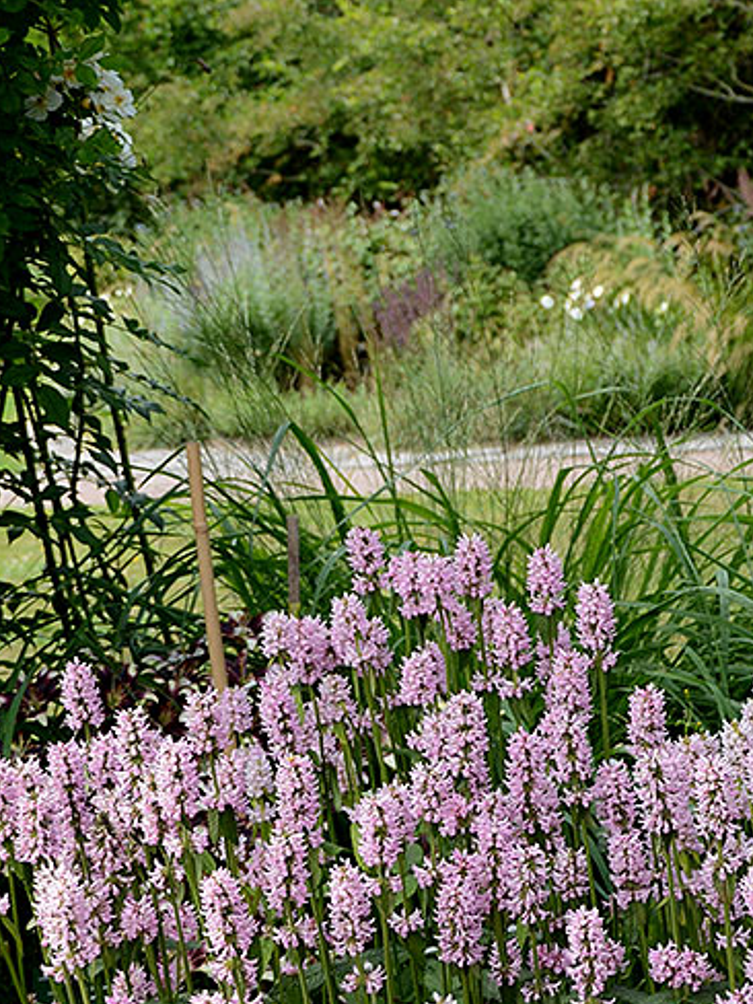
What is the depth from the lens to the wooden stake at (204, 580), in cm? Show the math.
Opposite edges: (190, 440), (221, 691)
Physical size across the line of sight ~ 37.3 cm
Apparent size = sqrt((221 - 190)**2 + (691 - 440)**2) = 253 px
Focal length ~ 1790 px
Distance = focal length * physical size / apparent size = 1790 * 37.3 / 253 = 263.9 cm
